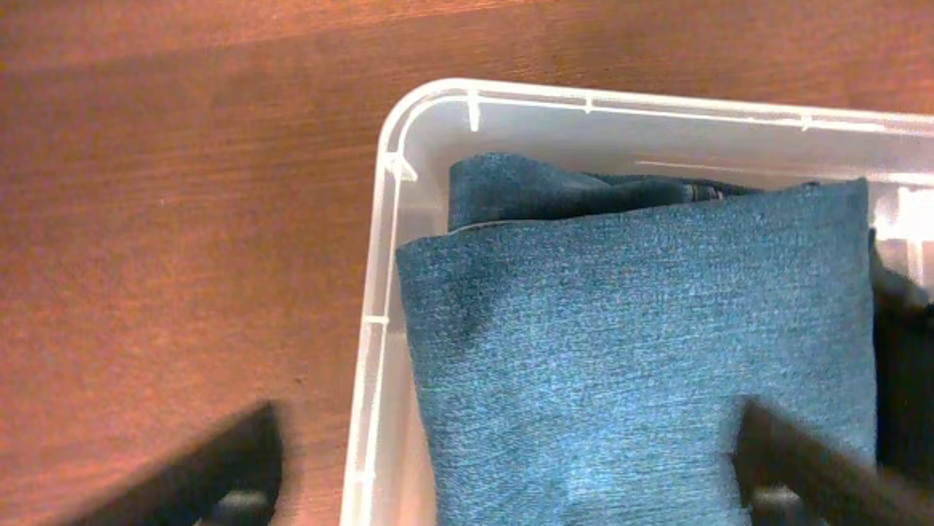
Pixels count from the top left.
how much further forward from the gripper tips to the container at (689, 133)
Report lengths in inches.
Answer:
5.7
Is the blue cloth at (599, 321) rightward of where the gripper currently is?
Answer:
Yes.
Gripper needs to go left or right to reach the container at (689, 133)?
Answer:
right
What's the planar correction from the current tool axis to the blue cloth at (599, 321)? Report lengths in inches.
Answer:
1.2 to the right; 1.3 down
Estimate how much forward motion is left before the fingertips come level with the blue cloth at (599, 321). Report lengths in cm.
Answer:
8.2
